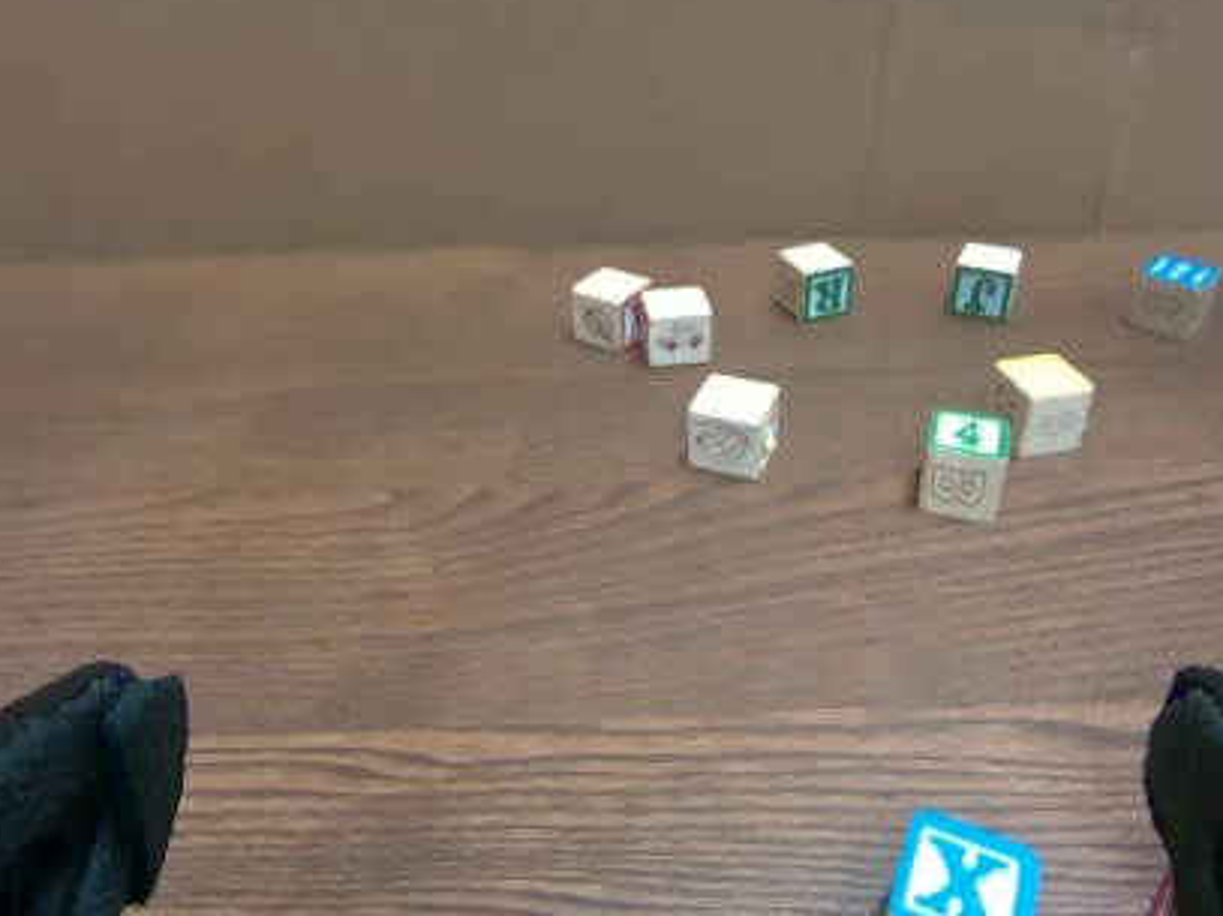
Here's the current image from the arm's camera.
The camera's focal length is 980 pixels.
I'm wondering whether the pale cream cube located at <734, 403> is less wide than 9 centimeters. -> yep
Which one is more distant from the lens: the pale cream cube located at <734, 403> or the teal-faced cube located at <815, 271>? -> the teal-faced cube
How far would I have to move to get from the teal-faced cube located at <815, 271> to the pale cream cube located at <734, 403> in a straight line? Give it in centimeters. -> 13.8 centimeters
